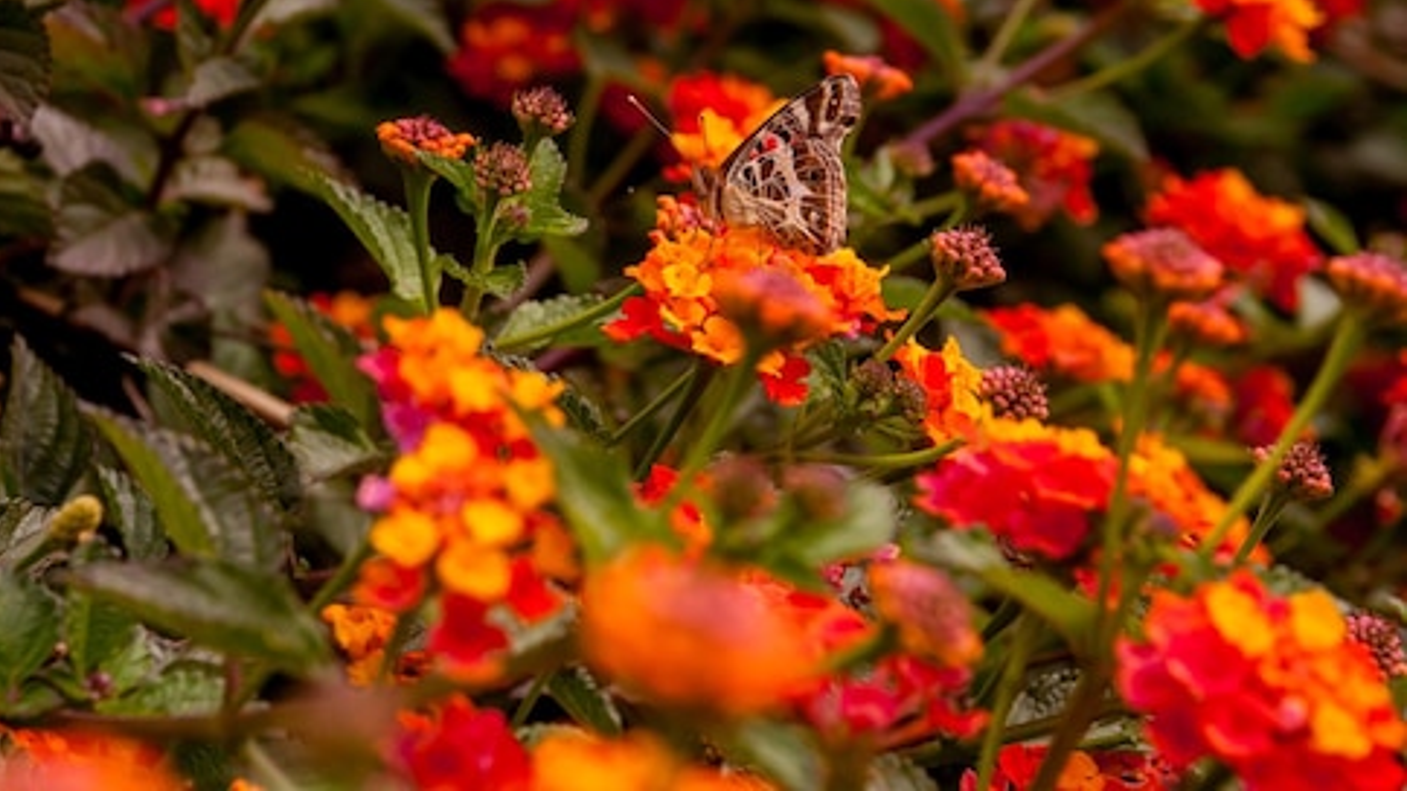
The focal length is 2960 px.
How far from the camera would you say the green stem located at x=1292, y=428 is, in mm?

396

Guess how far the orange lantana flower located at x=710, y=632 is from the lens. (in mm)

311

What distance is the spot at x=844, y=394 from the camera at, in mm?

436

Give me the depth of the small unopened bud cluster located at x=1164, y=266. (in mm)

398

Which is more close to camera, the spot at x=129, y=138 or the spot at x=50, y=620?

spot at x=50, y=620

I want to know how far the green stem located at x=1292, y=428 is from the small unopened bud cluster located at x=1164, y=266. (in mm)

28

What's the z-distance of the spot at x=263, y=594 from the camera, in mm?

357

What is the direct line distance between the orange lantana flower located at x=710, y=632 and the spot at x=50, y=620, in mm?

100

